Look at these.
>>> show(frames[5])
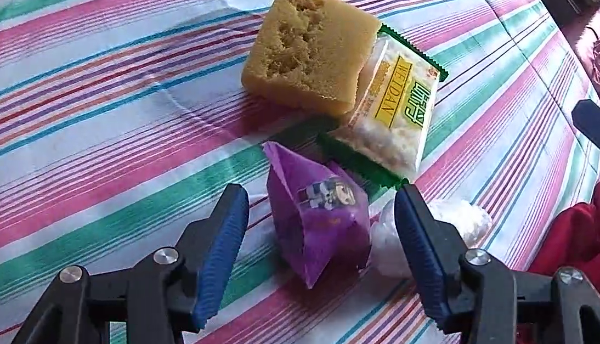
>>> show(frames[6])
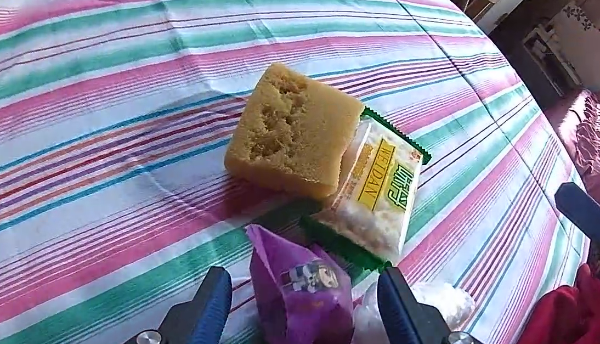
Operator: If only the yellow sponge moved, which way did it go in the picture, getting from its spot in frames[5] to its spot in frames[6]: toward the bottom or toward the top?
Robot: toward the bottom
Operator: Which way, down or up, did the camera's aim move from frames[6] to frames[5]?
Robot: down
